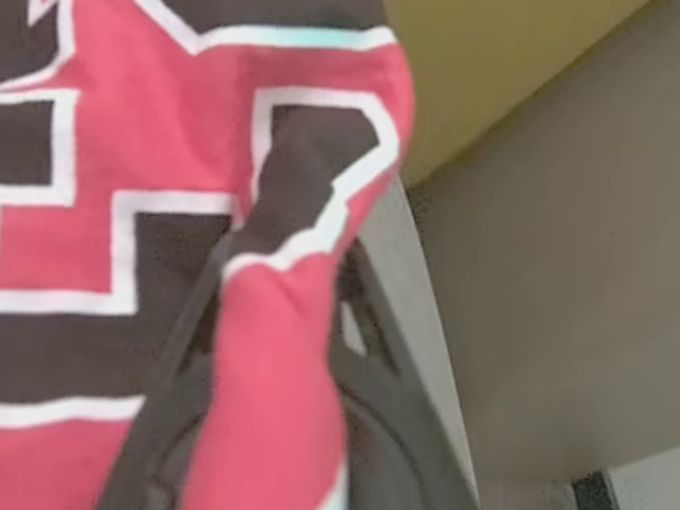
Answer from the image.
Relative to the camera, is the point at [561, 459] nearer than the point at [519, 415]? No.
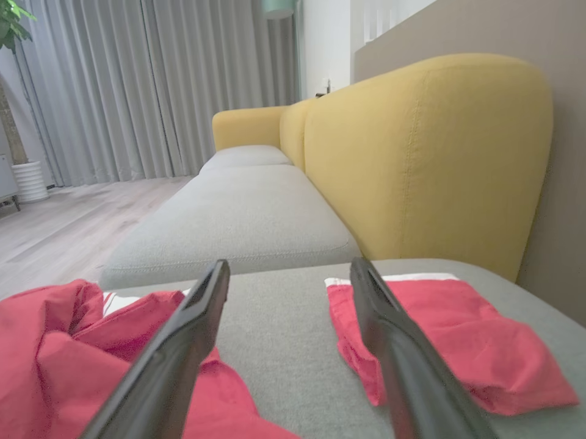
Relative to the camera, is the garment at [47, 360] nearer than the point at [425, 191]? Yes.
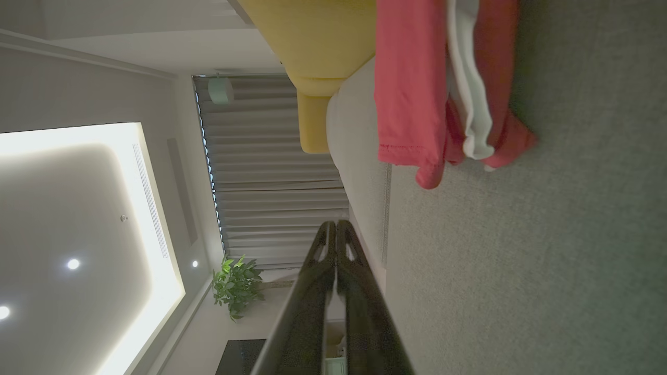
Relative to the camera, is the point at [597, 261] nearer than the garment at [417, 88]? Yes.
